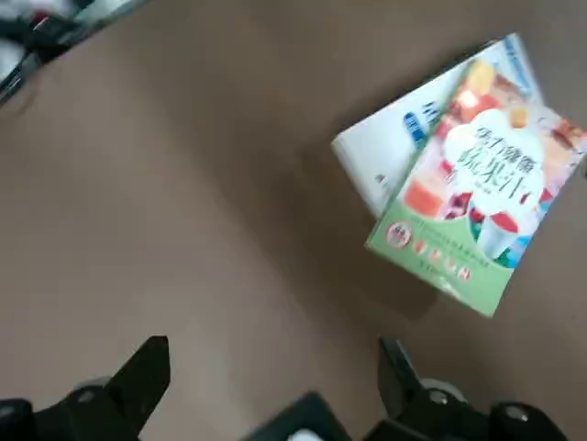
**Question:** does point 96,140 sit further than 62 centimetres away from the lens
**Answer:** No.

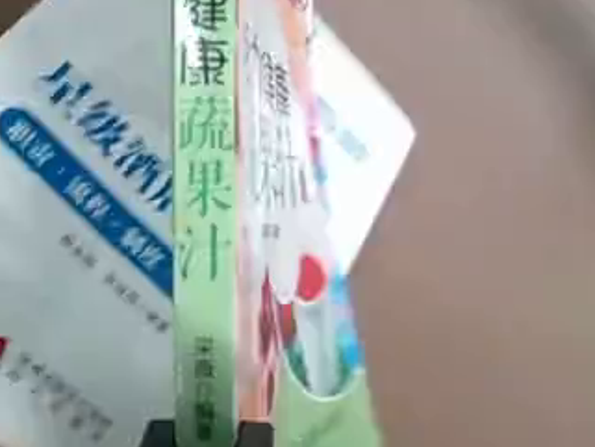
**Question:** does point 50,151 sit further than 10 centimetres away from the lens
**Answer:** Yes.

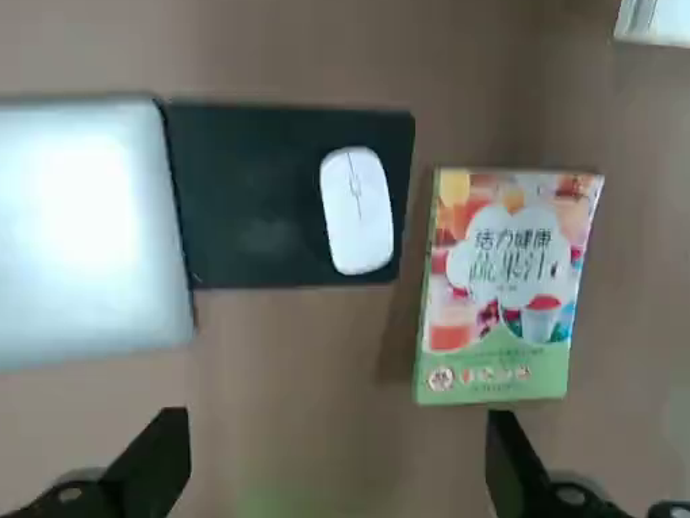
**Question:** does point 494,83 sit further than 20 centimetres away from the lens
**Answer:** Yes.

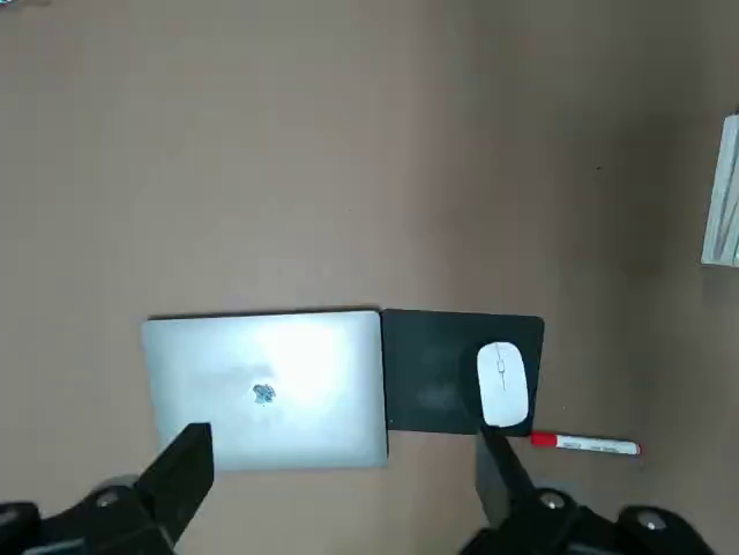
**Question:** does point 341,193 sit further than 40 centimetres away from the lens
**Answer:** Yes.

